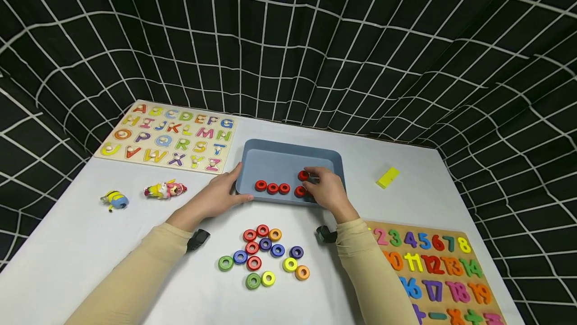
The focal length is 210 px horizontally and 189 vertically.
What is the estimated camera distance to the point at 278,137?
0.628m

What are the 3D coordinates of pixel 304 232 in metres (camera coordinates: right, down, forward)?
(0.047, 0.176, 0.488)

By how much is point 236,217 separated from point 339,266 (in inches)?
9.83

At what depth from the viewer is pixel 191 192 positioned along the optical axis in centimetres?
49.6

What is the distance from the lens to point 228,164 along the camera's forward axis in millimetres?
560

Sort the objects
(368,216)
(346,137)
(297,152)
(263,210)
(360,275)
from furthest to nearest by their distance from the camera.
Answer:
1. (346,137)
2. (297,152)
3. (368,216)
4. (263,210)
5. (360,275)

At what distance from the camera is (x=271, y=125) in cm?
67.4

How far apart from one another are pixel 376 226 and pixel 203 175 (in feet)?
1.451

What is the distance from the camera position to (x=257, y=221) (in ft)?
1.591

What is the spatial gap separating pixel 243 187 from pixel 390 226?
378mm

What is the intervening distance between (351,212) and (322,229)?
0.088 metres

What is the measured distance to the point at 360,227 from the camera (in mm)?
391

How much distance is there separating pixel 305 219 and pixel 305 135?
0.283 metres

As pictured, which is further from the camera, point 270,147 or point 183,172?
point 270,147

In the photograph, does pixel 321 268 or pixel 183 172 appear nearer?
pixel 321 268

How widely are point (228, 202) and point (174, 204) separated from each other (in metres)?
0.143

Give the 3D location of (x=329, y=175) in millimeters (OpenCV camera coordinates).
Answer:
(100, 32, 467)

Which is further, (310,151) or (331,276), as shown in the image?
(310,151)

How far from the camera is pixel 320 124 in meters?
0.693

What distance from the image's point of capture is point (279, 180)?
21.90 inches

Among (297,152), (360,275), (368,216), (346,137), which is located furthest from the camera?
(346,137)

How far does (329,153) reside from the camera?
610mm

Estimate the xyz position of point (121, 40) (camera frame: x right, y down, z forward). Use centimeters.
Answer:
(-37.9, -31.4, 50.1)
